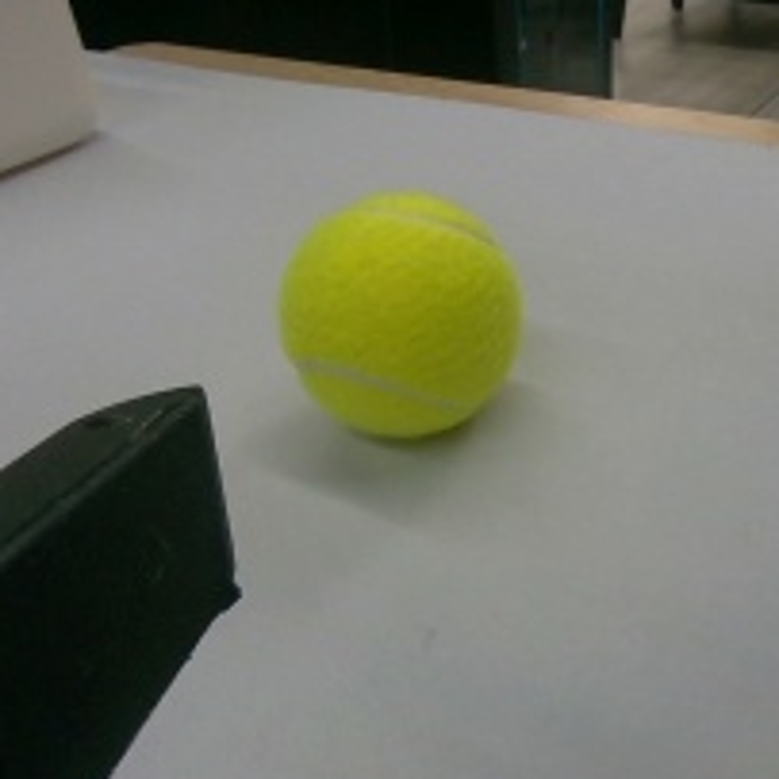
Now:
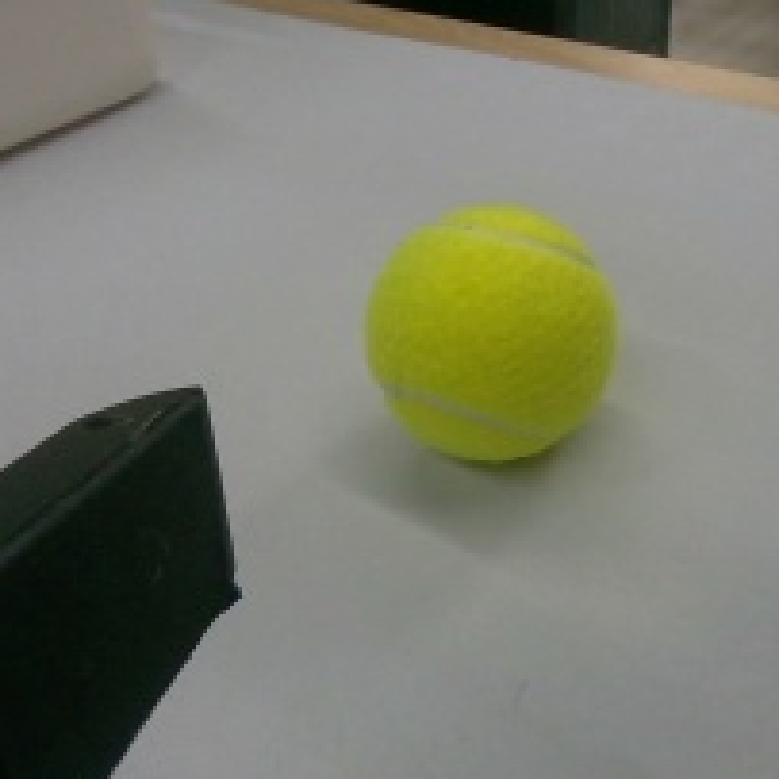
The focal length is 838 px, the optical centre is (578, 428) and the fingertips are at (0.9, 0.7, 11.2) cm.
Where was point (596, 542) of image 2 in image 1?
[507, 506]
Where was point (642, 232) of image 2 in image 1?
[560, 238]
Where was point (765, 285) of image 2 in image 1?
[677, 279]
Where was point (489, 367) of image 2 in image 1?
[393, 334]
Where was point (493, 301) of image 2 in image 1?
[393, 271]
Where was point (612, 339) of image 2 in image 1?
[514, 311]
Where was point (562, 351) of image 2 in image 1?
[462, 317]
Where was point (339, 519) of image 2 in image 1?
[257, 497]
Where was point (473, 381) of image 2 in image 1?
[378, 349]
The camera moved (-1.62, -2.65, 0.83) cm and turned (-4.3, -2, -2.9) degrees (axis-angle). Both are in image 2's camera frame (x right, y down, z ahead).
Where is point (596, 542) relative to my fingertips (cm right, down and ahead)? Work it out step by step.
Same point in image 1: (507, 506)
Lens distortion: small
With the camera's turn undone = (507, 506) rotated by (4.3, 2, 2.9) degrees = (534, 440)
Parallax in y = 440 − 542 = -102 px
Pixels from centre = 440 − 428 = 12 px
Depth = (focal length × move down − pixels from centre × move ahead) ÷ parallax = (838 × (-2.65) − 12 × 0.83) ÷ (-102) = (-2220.7 − 9.96) ÷ (-102) = -2230.66 ÷ (-102) = 21.9 cm
Right of the camera = (x − centre x) × depth ÷ focal length = (596 − 578) × 21.9 ÷ 838 = 0.5 cm
Down from the camera = (y − centre y) × depth ÷ focal length = (542 − 428) × 21.9 ÷ 838 = 3.0 cm
From the fingertips = (right, down, depth) − fingertips = (0.5, 3.0, 21.9) − (0.9, 0.7, 11.2) = (-0.4, 2.3, 10.7) cm
Between the fingers? no
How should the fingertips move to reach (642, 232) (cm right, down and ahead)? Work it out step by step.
Same point in image 1: (560, 238)
Lens distortion: small
With the camera's turn undone = (560, 238) rotated by (4.3, 2, 2.9) degrees = (601, 171)
Parallax in y = 171 − 232 = -61 px
Pixels from centre = 171 − 428 = -257 px
Depth = (focal length × move down − pixels from centre × move ahead) ÷ parallax = (838 × (-2.65) − (-257) × 0.83) ÷ (-61) = (-2220.7 − (-213.31)) ÷ (-61) = -2007.39 ÷ (-61) = 32.9 cm
Right of the camera = (x − centre x) × depth ÷ focal length = (642 − 578) × 32.9 ÷ 838 = 2.5 cm
Down from the camera = (y − centre y) × depth ÷ focal length = (232 − 428) × 32.9 ÷ 838 = -7.7 cm
From the fingertips = (right, down, depth) − fingertips = (2.5, -7.7, 32.9) − (0.9, 0.7, 11.2) = (1.6, -8.4, 21.7) cm
Between the fingers? no
